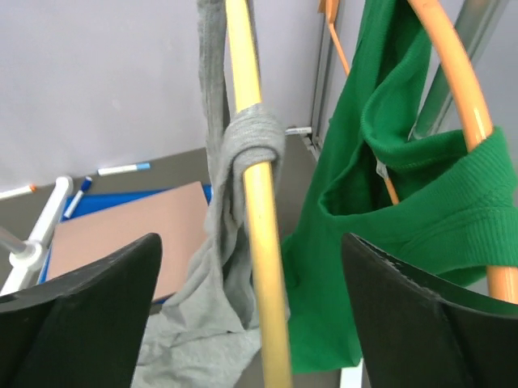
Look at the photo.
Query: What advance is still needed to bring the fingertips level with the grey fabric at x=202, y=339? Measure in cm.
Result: 5.8
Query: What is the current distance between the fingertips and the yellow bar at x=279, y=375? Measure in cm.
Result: 5.8
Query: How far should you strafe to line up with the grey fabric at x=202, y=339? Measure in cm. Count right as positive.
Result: -8.0
